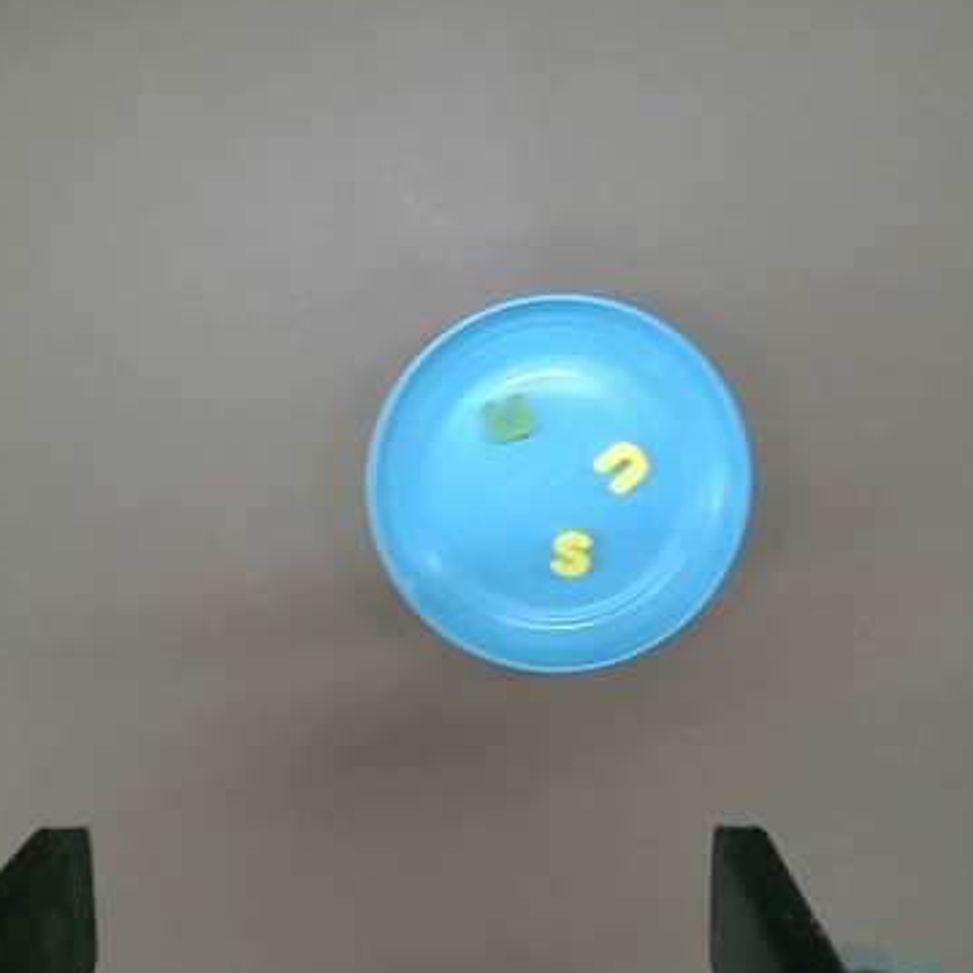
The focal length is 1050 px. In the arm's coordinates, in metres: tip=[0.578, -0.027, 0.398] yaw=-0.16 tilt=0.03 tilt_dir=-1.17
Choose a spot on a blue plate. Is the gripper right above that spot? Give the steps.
Blue plate: at (556, 456)
Spot straight below the gripper: (439, 483)
Gap right in the picture: about 0.063 m
Gap up in the picture: about 0.012 m
Picture right, in the arm's axes = (cos(yaw), sin(yaw)) = (cos(-0.16), sin(-0.16)) = (0.987, -0.159)
Picture up, in the arm's axes = (-sin(yaw), cos(yaw)) = (0.159, 0.987)
Move = gap right * picture right + gap up * picture up = 0.063 * (0.987, -0.159) + 0.012 * (0.159, 0.987) = (0.064, 0.002) m
Target = tip + move = (0.578, -0.027) + (0.064, 0.002) = (0.642, -0.025) m
Length of the move = sqrt(0.064^2 + 0.002^2) = 0.064 m
Lined up (within 0.02 m)? 0.064 >= 0.02, so no
